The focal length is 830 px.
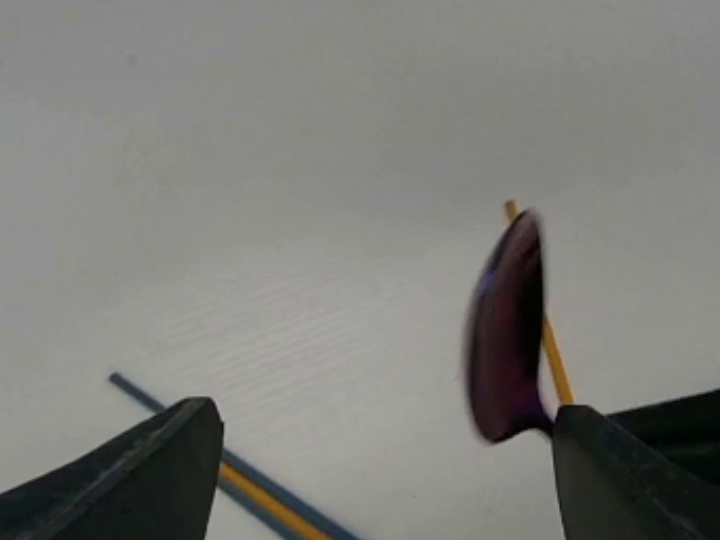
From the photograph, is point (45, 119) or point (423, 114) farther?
point (423, 114)

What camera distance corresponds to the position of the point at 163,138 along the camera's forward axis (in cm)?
37.3

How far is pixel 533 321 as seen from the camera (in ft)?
0.493

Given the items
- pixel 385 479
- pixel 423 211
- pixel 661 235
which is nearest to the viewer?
pixel 385 479

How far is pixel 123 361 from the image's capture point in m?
0.342

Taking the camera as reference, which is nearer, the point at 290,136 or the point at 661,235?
the point at 290,136

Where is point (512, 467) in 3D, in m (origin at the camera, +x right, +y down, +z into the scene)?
(0.077, 0.100, 0.409)

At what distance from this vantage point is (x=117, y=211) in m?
0.356

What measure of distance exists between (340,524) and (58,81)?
0.739 ft

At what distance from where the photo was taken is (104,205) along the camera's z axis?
0.354 meters

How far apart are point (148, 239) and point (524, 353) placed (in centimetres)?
24.4

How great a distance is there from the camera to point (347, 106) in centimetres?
41.6

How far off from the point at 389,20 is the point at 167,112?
0.133 metres

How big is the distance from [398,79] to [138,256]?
16.5 centimetres

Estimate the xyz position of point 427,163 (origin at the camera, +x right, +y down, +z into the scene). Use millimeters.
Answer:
(36, -54, 428)

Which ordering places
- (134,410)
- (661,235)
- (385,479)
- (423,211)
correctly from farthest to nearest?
(661,235) > (423,211) > (385,479) > (134,410)

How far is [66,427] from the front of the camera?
32.8 centimetres

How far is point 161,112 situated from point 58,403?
0.134 meters

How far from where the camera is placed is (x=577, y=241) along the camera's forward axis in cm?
46.0

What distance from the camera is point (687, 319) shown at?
0.484 m

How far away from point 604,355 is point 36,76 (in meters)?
0.313

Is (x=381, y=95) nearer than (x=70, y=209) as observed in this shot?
No

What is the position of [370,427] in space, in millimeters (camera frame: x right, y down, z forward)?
(5, 73, 381)
